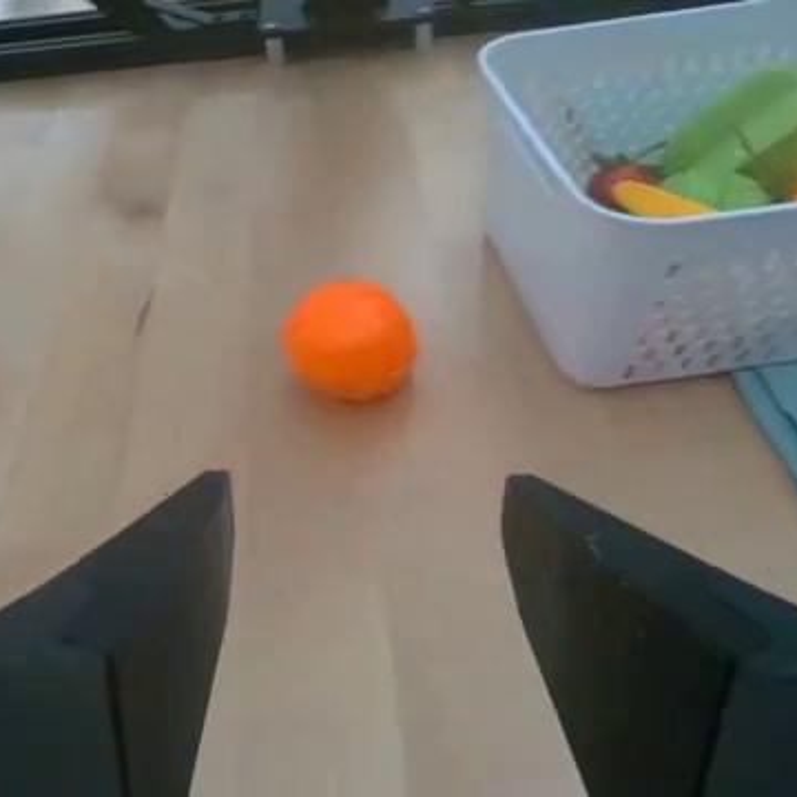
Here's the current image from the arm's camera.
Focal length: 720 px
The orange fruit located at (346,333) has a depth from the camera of 27.4 centimetres.
